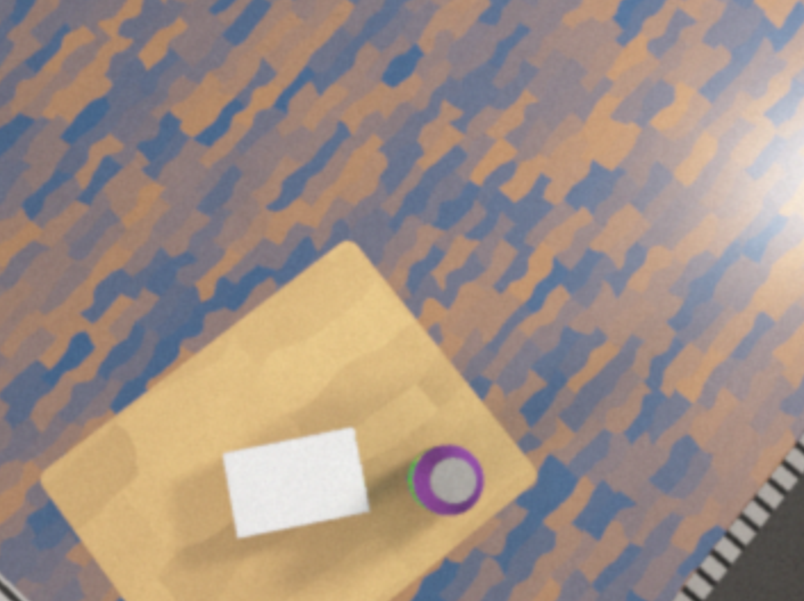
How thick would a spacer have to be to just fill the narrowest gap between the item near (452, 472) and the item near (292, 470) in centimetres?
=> 3 centimetres
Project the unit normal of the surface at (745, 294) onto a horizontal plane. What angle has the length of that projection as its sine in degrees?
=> 0 degrees
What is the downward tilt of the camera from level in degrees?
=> 81 degrees
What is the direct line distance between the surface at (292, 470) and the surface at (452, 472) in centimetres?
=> 13 centimetres
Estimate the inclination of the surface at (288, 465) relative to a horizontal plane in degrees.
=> 0 degrees
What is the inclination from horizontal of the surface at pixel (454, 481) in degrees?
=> 0 degrees
